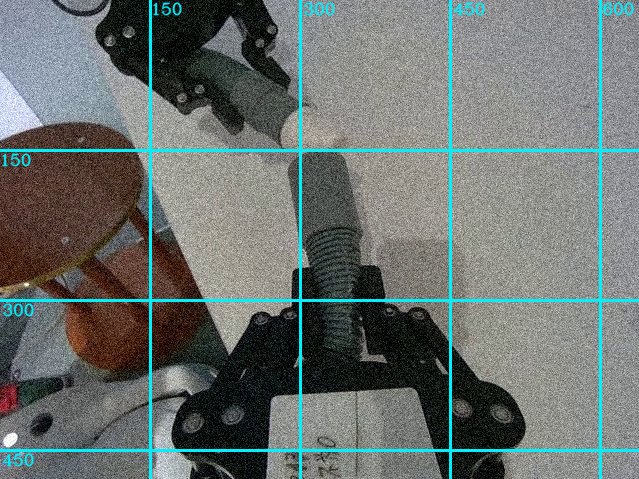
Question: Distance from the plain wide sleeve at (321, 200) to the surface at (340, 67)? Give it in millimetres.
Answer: The straight-line distance between the surface at (340, 67) and the plain wide sleeve at (321, 200) is 229 mm.

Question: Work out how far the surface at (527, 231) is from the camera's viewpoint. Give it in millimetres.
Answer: Seen from the camera, the surface at (527, 231) lies at a depth of 245 mm.

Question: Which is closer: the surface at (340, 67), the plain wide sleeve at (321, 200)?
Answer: Looking at the surface at (340, 67) and the plain wide sleeve at (321, 200), the camera sits closer to the plain wide sleeve at (321, 200).

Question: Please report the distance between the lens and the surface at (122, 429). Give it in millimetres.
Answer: The camera is separated from the surface at (122, 429) by 433 mm.

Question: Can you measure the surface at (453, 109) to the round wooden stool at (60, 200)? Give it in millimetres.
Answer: The vector from the surface at (453, 109) to the round wooden stool at (60, 200) has a length of 682 mm.

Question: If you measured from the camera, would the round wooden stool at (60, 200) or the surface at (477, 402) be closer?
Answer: The round wooden stool at (60, 200) and the surface at (477, 402) differ in depth, and the closer of them is the surface at (477, 402).

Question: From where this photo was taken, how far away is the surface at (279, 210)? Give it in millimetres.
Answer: Seen from the camera, the surface at (279, 210) lies at a depth of 284 mm.

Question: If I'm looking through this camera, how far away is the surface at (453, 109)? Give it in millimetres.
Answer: Relative to the camera, the surface at (453, 109) sits at a depth of 306 mm.

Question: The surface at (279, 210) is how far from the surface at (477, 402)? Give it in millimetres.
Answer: A straight line from the surface at (477, 402) to the surface at (279, 210) would be 202 mm long.

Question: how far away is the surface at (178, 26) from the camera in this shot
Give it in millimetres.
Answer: The z-distance from the camera to the surface at (178, 26) is 186 mm.

